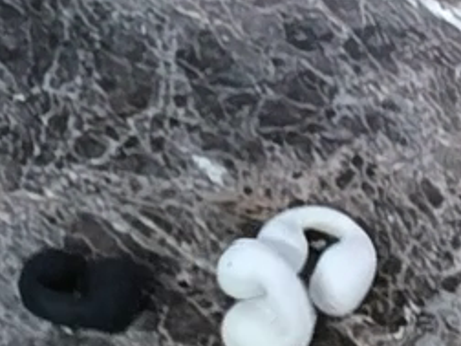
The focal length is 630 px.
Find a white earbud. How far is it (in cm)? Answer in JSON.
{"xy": [268, 328], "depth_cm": 12.3}
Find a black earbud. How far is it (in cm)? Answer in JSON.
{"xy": [77, 291], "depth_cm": 13.3}
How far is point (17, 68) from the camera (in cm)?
16.2
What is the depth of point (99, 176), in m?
0.150
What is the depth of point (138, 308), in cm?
13.7
